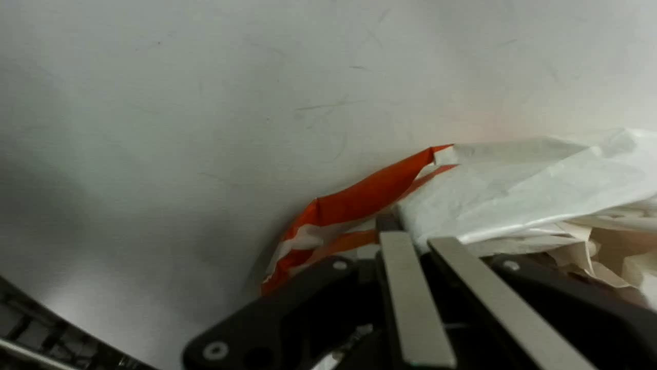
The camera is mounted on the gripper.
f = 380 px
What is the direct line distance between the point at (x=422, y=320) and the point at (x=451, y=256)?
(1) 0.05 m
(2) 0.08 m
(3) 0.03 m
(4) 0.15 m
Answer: (1)
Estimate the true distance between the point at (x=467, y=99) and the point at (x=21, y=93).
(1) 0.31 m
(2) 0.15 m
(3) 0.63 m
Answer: (1)
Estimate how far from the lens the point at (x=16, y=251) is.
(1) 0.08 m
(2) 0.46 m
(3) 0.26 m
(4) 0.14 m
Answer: (2)
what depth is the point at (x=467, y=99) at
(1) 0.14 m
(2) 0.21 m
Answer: (2)
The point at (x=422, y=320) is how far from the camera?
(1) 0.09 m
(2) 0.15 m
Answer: (1)
